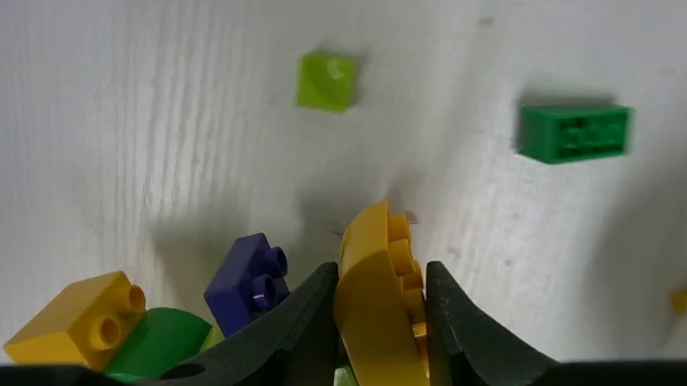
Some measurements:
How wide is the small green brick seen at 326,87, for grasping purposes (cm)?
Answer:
About 1.8 cm, judging by the image.
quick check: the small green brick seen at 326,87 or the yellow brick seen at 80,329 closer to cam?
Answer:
The yellow brick is nearer.
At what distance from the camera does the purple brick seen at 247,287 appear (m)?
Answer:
That's 0.132 m.
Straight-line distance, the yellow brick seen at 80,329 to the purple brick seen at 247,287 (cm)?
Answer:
About 4.8 cm.
